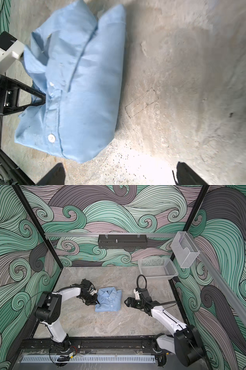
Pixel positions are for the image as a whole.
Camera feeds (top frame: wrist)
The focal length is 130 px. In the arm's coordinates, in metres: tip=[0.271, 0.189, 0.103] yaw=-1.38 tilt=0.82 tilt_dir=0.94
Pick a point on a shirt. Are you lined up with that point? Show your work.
Shirt: pixel (81, 80)
Going straight down, the gripper lands at: (162, 141)
Error right in the picture ≈ -0.079 m
Error up in the picture ≈ 0.075 m
Picture right, in the arm's axes = (cos(yaw), sin(yaw)) = (cos(-1.38), sin(-1.38)) = (0.190, -0.982)
Picture up, in the arm's axes = (-sin(yaw), cos(yaw)) = (0.982, 0.190)
Move = error right · picture right + error up · picture up = -0.079 · (0.190, -0.982) + 0.075 · (0.982, 0.190) = (0.059, 0.092) m
Target = tip + move = (0.271, 0.189) + (0.059, 0.092) = (0.330, 0.281) m
Length of the move = √(0.059² + 0.092²) = 0.109 m
Lined up (within 0.02 m)? 0.109 ≥ 0.02, so no
